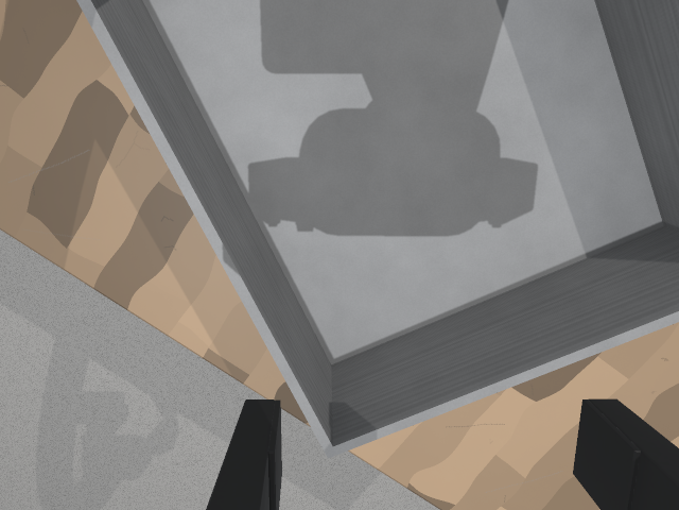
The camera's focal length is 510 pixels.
Range to the point at (234, 196)? (in mm) A rough figure will do. 249
Range to the point at (178, 201)? (in mm) A rough figure will do. 271
Range to the bin @ (451, 181)? (in mm) A rough figure will do. 269
Range to the point at (325, 508)? (in mm) A rough figure will do. 1392
Range to the point at (544, 281)? (in mm) A rough figure will do. 279
Range to the point at (582, 43)? (in mm) A rough figure will do. 252
